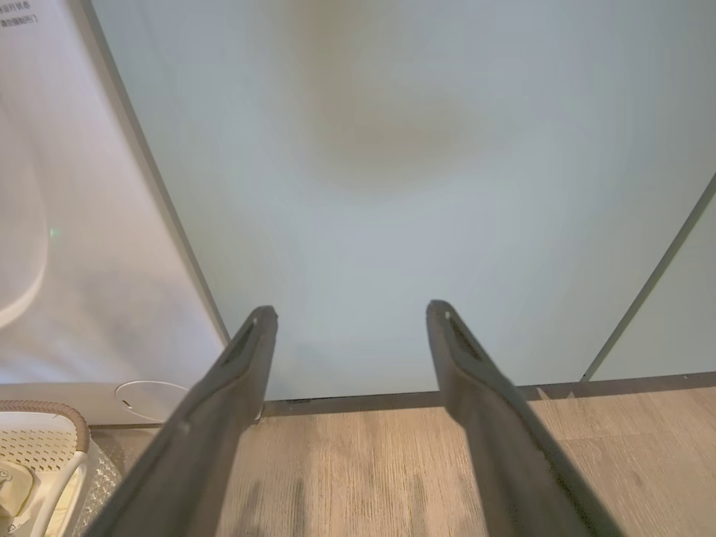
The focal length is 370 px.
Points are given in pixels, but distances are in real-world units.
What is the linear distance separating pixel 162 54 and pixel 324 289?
0.202 metres

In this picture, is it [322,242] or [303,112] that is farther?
[322,242]

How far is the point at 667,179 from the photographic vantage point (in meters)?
0.269

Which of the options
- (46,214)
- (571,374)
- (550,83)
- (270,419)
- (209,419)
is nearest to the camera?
(209,419)

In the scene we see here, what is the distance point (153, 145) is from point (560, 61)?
0.250 meters

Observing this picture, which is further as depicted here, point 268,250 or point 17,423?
point 17,423

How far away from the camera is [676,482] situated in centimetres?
44.6

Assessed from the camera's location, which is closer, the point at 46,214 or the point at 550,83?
the point at 550,83

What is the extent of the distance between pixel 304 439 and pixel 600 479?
1.259 feet

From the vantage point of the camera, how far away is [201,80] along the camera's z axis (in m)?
0.204

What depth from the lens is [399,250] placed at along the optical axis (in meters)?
0.298

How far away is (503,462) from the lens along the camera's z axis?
65mm

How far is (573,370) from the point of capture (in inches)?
17.56

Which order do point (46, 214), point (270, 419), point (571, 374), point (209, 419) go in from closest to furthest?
point (209, 419), point (46, 214), point (571, 374), point (270, 419)

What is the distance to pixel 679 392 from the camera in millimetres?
539

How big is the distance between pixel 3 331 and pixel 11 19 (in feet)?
0.995

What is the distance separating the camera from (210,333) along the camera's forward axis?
355 mm

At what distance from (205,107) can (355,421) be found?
1.460ft

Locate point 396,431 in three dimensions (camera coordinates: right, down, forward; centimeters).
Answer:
(5.3, 22.6, 50.9)

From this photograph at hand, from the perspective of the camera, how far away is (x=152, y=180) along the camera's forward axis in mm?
245

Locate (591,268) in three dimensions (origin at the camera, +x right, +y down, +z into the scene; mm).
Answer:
(209, 0, 328)

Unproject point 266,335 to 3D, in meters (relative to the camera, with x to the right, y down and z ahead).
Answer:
(-0.024, 0.017, 0.094)

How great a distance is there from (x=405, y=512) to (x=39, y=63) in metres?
0.525
